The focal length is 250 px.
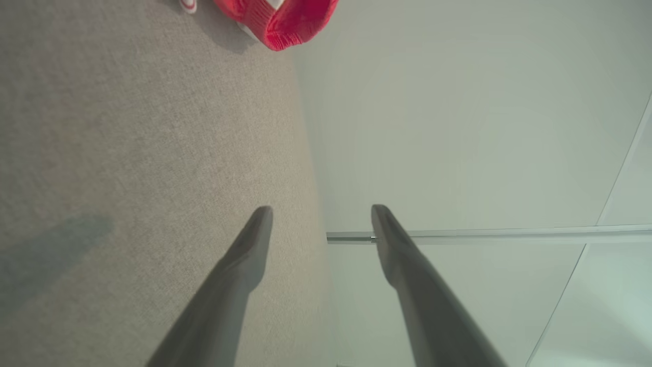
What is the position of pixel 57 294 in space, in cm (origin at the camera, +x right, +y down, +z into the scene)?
(-11.2, 4.2, 9.7)

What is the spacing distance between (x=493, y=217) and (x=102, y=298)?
0.989 m

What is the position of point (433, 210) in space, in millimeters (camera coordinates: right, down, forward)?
(369, 55, 860)

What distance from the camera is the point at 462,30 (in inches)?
23.20

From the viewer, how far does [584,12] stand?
53.0 cm

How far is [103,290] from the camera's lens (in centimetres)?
11.3

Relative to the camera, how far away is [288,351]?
0.295 metres

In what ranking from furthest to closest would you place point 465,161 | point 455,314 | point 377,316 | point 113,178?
point 377,316 → point 465,161 → point 113,178 → point 455,314

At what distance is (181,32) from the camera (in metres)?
0.146

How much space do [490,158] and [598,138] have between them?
290mm

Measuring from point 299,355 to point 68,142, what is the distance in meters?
0.336

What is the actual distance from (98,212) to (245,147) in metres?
0.119

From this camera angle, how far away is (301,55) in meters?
0.666

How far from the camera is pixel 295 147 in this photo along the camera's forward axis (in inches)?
13.40

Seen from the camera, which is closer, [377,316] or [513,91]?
[513,91]

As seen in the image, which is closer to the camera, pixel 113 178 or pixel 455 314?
pixel 455 314

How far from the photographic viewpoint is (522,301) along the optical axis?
877 mm

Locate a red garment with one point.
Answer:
(278, 18)
